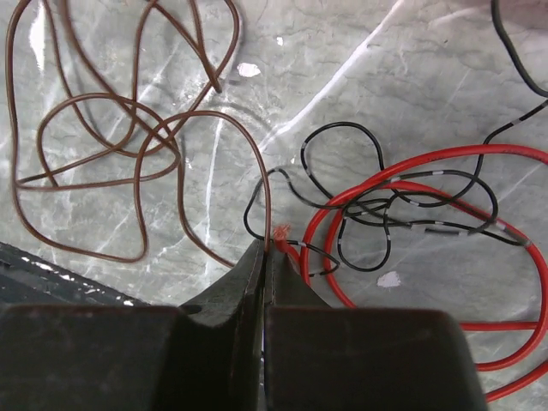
Query: More than 8.3 inches between the camera and the surface at (359, 280)?
Result: No
Query: Find the depth of the surface at (125, 144). Answer in inches.
Result: Somewhere near 5.8 inches.
Query: how far is it the surface at (201, 282) to the surface at (359, 280)
Answer in inches.
Result: Straight line: 3.1 inches.
Query: How far into the scene is the surface at (92, 215), counting from the camera (inches)?
Result: Estimated at 6.6 inches.
Query: How far into the scene is the surface at (459, 240), counting from the camera (inches)?
Result: 5.3 inches or so.
Query: How far away does the surface at (515, 155) sit from the point where this was shot (inches)?
Result: 4.6 inches from the camera.
Query: I need the actual distance from the surface at (86, 295) to the surface at (125, 144), not the on-screen one. Answer in inches.
Result: The distance is about 3.9 inches.
Query: Is the gap between the camera and the surface at (201, 282) smaller than 20 inches?
Result: Yes
